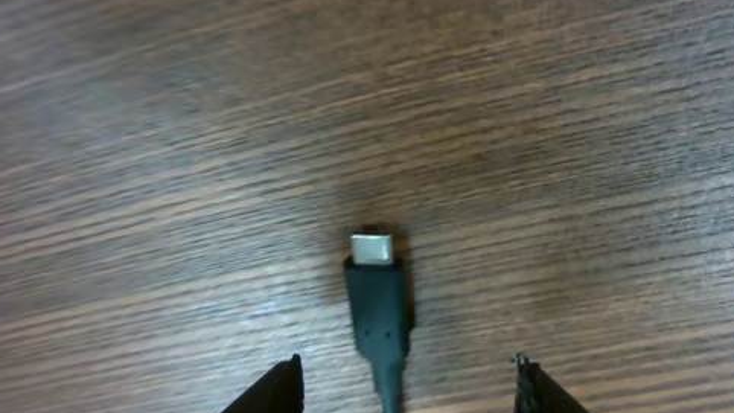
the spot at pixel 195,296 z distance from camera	114 millimetres
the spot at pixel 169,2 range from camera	89 millimetres
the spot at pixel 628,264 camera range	97 millimetres
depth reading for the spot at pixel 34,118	102 millimetres
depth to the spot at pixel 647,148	87 millimetres
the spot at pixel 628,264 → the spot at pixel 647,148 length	25 millimetres
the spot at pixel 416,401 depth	119 millimetres
